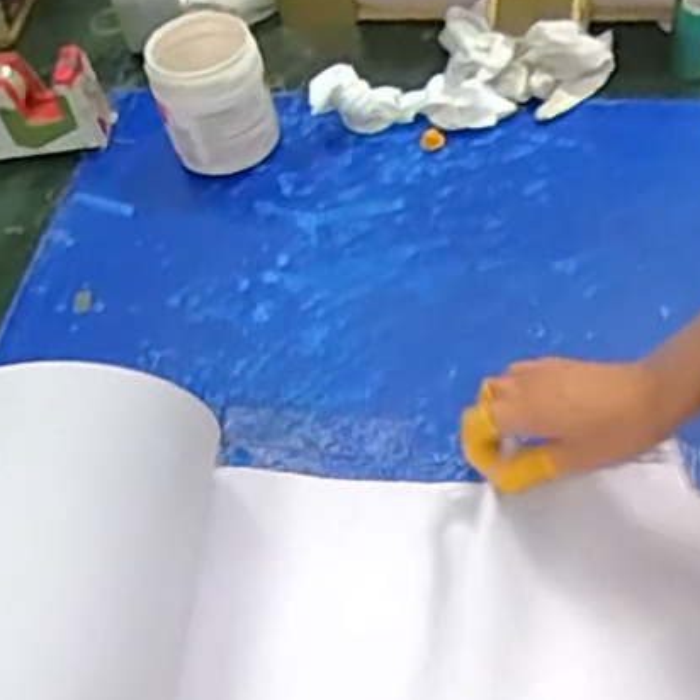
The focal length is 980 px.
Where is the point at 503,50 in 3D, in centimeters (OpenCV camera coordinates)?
(14.1, -27.2, 92.1)

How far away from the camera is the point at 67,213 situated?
90.6cm

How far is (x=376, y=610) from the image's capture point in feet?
1.970

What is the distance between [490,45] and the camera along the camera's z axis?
3.030ft

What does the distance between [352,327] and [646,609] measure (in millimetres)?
321

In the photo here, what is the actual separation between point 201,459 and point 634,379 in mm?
265

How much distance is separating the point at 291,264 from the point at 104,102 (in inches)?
10.84

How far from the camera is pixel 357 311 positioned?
2.605 feet

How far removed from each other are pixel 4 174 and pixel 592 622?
2.228ft

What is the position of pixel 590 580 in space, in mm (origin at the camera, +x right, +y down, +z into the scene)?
(151, 144, 601)

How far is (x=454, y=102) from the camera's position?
904 mm

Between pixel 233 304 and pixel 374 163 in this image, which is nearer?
pixel 233 304

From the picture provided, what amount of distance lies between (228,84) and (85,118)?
6.07 inches

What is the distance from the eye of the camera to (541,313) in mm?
764

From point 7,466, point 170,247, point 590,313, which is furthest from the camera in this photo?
point 170,247

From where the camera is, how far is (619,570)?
0.604 metres

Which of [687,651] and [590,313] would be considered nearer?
[687,651]

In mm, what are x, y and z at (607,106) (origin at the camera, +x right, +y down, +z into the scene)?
(235, -221, 909)

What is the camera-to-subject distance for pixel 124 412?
583mm

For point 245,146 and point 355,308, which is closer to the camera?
point 355,308

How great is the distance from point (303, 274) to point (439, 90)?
0.225 metres

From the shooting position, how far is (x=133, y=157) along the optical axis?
3.094 ft

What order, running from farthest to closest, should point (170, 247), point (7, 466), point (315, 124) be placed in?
1. point (315, 124)
2. point (170, 247)
3. point (7, 466)
